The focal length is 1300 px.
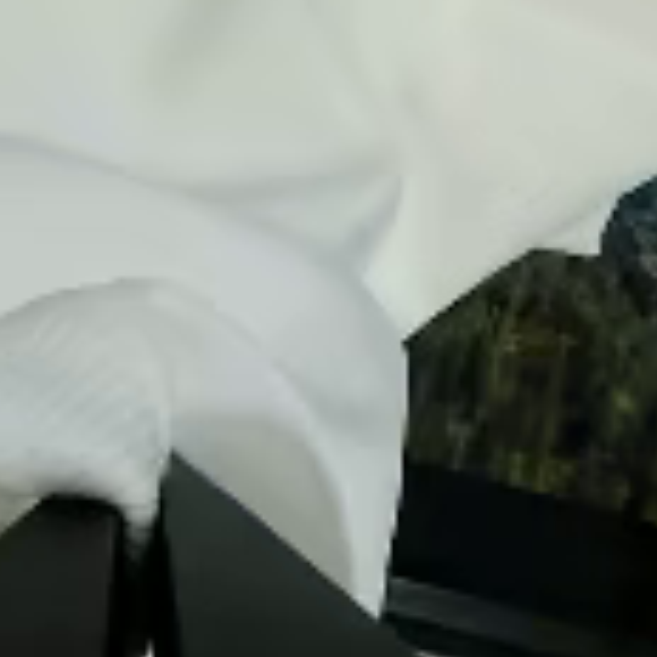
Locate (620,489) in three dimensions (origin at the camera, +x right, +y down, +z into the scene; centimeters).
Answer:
(9.9, 5.5, 46.6)

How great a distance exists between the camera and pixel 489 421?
44.9 cm

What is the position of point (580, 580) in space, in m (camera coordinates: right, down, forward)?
(0.087, 0.088, 0.472)

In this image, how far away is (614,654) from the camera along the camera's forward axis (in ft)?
1.58

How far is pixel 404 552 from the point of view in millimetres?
461

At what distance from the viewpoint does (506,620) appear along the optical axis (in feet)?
1.56

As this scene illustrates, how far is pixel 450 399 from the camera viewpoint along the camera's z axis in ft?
1.45

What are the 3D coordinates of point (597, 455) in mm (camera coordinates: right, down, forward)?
(90, 43, 461)

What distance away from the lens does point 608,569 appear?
47.3 centimetres

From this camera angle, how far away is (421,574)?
466mm

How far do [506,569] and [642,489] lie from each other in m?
0.05

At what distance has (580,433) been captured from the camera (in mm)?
457

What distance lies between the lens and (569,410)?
45.4cm
